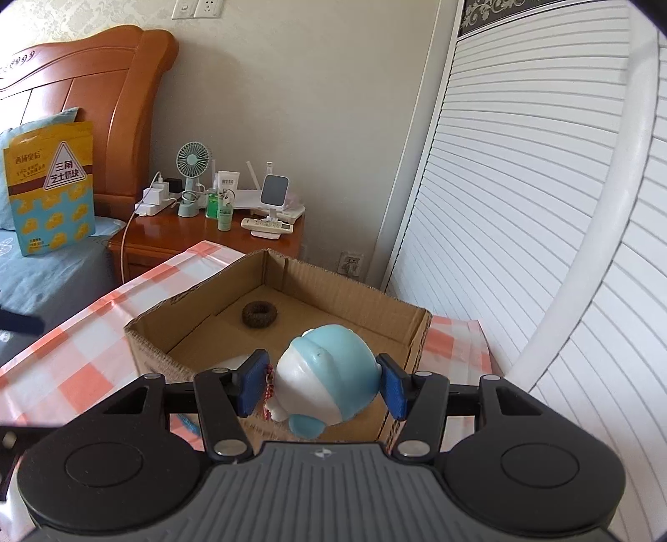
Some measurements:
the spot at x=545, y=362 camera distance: 296 millimetres
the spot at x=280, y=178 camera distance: 759 millimetres
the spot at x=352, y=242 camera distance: 1099 millimetres
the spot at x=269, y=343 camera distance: 366 millimetres
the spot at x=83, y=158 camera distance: 539 millimetres
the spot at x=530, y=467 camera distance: 44 millimetres
